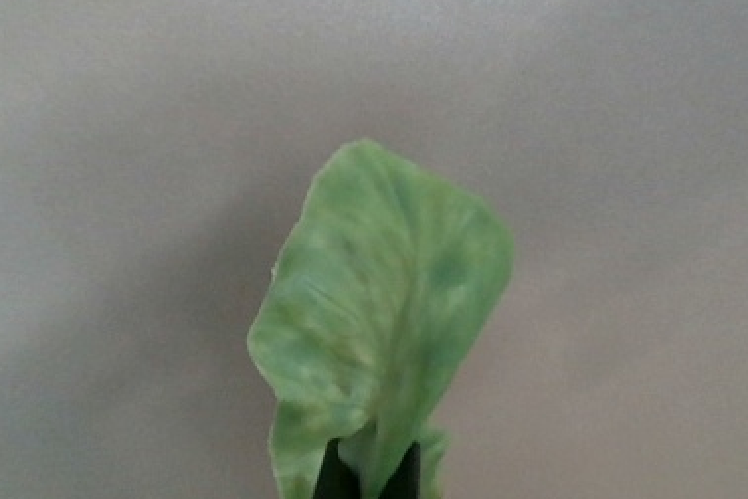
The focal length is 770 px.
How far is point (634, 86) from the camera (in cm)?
25.1
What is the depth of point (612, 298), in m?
0.268
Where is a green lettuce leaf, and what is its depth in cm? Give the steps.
Position in the image: (394, 260)
Edges: (262, 305), (457, 366)
Span in the image = √((457 − 262)² + (366 − 305)²) = 204 px
Real span ≈ 4.1 cm
Depth = focal length × real span / span in the image = 770 × 4.1 / 204 = 15.5 cm
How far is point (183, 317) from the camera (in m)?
0.259
